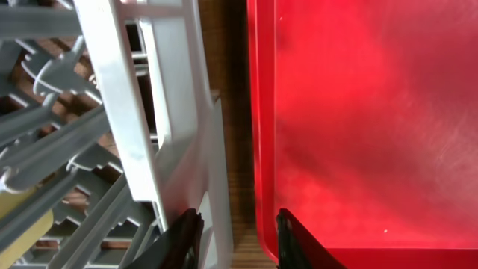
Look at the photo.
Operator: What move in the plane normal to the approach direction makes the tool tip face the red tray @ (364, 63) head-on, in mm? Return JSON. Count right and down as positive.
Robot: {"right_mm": 78, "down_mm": -46}
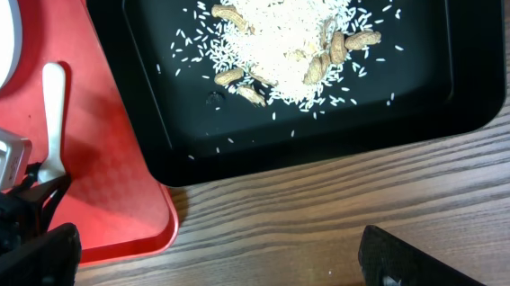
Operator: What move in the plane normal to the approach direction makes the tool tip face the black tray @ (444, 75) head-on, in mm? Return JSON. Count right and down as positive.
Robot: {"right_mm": 176, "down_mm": -17}
